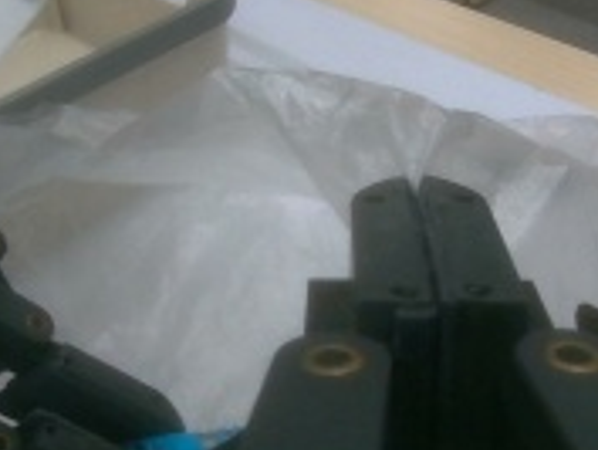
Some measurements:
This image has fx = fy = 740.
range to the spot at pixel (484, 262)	0.086 m
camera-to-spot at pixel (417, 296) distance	0.081 m
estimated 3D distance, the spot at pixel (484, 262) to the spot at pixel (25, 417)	0.120 m
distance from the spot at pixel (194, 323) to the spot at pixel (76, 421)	0.127 m
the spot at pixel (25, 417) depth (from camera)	0.166 m
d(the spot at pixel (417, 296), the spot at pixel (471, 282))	0.006 m
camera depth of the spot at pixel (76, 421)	0.187 m
